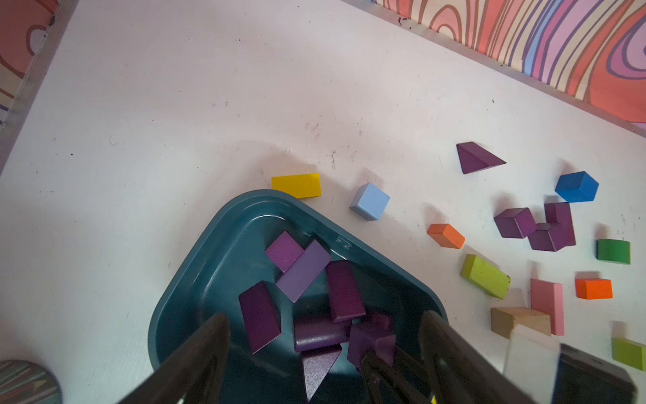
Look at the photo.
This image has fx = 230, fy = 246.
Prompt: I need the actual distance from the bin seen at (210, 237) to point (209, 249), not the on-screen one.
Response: 2.0 centimetres

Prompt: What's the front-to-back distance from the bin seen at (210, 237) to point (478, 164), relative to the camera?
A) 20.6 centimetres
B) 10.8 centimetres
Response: B)

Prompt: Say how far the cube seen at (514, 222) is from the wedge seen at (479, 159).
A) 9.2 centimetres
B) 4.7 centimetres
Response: A)

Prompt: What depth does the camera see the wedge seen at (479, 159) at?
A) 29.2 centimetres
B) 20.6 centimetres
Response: A)

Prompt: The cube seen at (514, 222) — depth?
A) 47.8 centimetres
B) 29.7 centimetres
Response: B)

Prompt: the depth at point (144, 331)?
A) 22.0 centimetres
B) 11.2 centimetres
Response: A)

